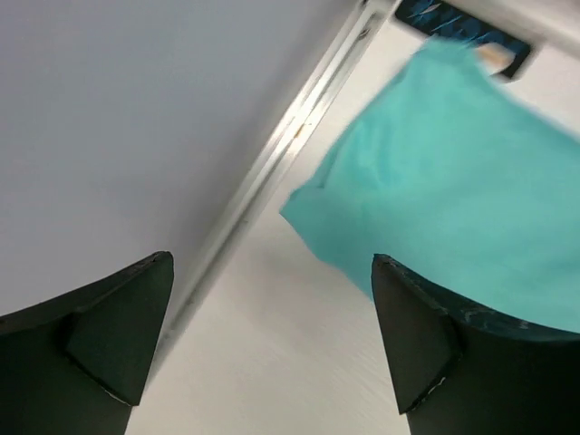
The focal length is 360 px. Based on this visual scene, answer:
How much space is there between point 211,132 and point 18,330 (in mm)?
208

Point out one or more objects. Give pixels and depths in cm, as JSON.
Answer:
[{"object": "metal rail", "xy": [272, 172], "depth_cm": 32.7}]

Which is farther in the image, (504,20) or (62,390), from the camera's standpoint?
(504,20)

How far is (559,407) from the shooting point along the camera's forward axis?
52 millimetres

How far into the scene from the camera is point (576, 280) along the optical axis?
0.848 ft

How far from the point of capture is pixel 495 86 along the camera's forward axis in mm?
266

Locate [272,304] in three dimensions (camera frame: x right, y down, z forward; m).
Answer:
(-0.010, 0.078, 0.335)

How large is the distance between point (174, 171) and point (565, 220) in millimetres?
284

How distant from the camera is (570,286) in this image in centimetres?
25.9

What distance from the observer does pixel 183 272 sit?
1.133 feet

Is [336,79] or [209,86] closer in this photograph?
[209,86]

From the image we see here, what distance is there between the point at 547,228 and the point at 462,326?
243 mm

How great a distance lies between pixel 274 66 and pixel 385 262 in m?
0.20

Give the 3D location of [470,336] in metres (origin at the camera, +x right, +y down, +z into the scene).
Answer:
(0.037, 0.023, 0.070)

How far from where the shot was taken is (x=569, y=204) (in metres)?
0.26

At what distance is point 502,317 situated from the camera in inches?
3.19

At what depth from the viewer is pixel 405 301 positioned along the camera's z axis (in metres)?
0.11

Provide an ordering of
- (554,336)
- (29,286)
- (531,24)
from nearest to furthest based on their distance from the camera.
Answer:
(554,336) → (29,286) → (531,24)
